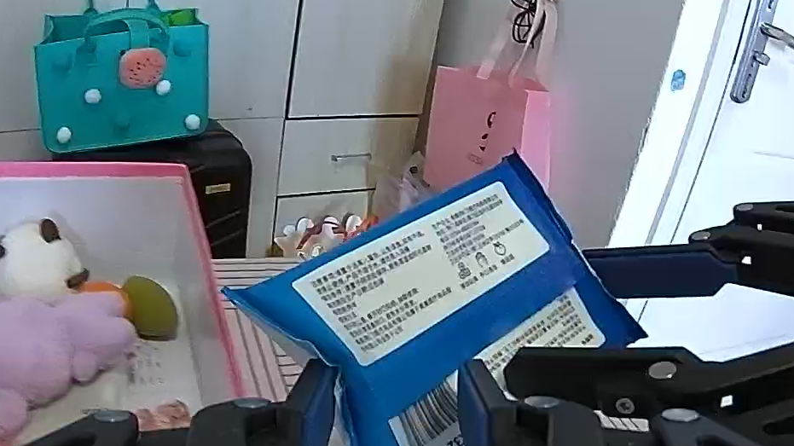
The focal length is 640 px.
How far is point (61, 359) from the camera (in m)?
0.327
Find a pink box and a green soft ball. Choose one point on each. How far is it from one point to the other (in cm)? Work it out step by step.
Pink box: at (134, 213), depth ≈ 45.8 cm
Green soft ball: at (153, 305), depth ≈ 42.7 cm
Offset across the image ≈ 7.1 cm
Depth offset = 45.8 − 42.7 = 3.1 cm
Distance = √(offset across the image² + depth offset²) = √(7.1² + 3.1²) = 7.7 cm
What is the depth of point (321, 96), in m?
1.370
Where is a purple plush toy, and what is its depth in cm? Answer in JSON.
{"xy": [35, 348], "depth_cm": 32.1}
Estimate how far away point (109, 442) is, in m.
0.087
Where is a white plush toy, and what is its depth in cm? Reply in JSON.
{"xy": [35, 259], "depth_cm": 38.5}
